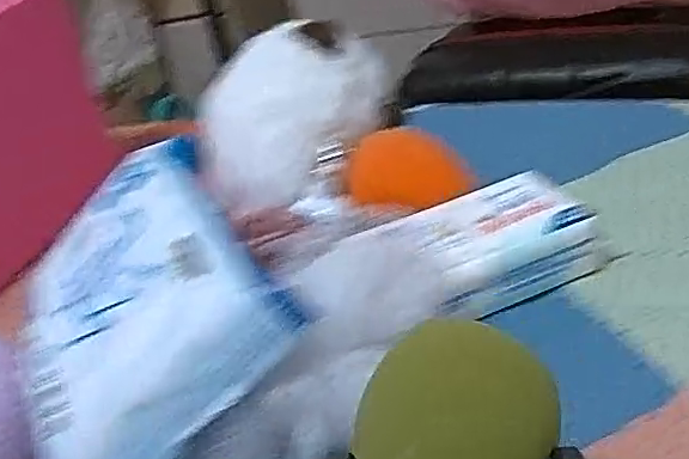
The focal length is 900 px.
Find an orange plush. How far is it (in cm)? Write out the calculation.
Position in the image: (406, 170)
Edges: (348, 162), (470, 174)
Span in the image = √((470 − 348)² + (174 − 162)²) = 123 px
Physical span ≈ 4.2 cm
Depth = focal length × physical span / span in the image = 900 × 4.2 / 123 = 30.7 cm
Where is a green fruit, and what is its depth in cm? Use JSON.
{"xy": [459, 417], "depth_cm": 13.6}
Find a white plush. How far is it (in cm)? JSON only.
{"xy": [286, 99], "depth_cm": 31.2}
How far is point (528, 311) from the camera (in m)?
0.277
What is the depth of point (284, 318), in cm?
19.8
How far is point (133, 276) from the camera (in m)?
0.231
